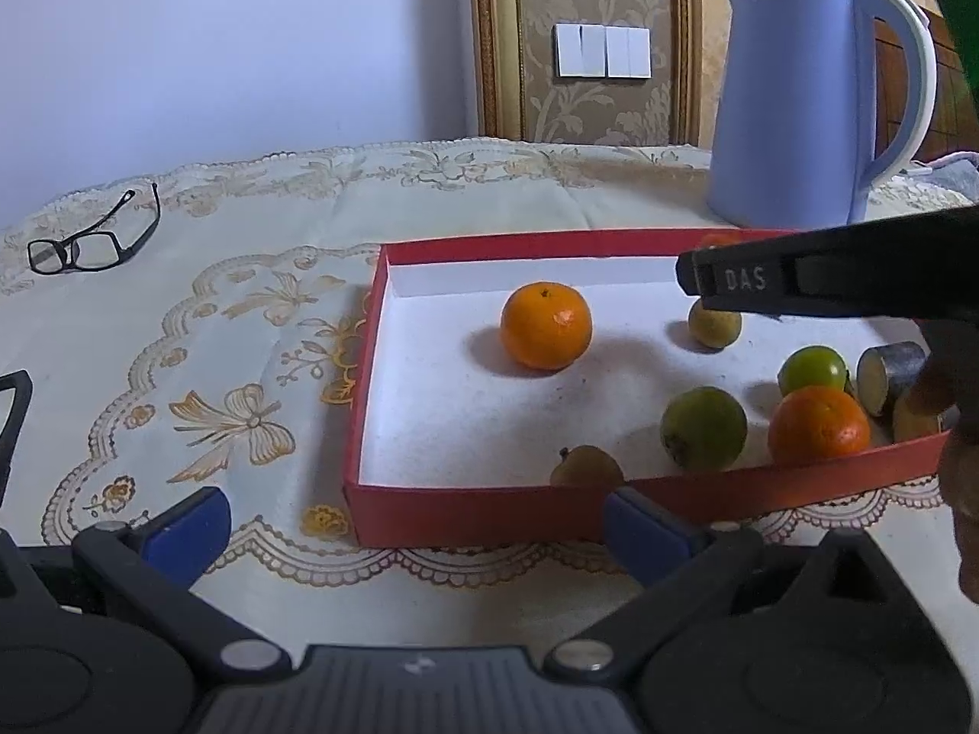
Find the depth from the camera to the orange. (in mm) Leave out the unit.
254
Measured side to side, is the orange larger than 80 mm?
no
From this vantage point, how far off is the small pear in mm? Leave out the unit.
186
